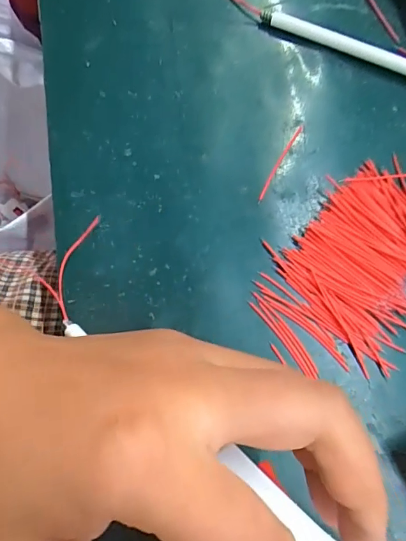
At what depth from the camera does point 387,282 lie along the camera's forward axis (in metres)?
0.22

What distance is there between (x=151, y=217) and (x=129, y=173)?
29 mm

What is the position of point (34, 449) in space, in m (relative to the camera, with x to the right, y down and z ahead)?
(-0.044, 0.047, 0.115)

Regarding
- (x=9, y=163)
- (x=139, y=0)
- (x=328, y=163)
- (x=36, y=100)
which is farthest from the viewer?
(x=9, y=163)

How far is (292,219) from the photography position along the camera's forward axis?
0.796 feet

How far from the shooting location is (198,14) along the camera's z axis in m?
0.27

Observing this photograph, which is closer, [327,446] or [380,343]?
[327,446]

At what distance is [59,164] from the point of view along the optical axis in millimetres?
248

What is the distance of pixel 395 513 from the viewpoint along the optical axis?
209mm

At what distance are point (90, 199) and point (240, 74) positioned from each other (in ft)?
0.39

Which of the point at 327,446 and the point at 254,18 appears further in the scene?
the point at 254,18

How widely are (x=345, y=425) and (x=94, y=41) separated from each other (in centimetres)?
25.8

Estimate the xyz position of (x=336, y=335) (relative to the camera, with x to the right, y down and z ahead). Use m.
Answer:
(0.069, 0.034, 0.226)

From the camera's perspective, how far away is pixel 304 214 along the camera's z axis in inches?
9.61

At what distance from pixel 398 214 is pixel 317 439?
6.06 inches

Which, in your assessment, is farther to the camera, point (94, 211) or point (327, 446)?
point (94, 211)

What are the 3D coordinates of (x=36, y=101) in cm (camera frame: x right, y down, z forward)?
(-24.3, -24.7, 63.6)

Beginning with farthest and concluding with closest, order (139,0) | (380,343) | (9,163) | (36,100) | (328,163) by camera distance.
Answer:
(9,163)
(36,100)
(139,0)
(328,163)
(380,343)

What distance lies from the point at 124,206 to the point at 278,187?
3.44 inches

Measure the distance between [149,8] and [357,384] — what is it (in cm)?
25.6

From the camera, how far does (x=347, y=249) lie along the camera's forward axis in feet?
0.75

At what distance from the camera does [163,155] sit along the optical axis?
0.25 meters

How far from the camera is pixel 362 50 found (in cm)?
25.1
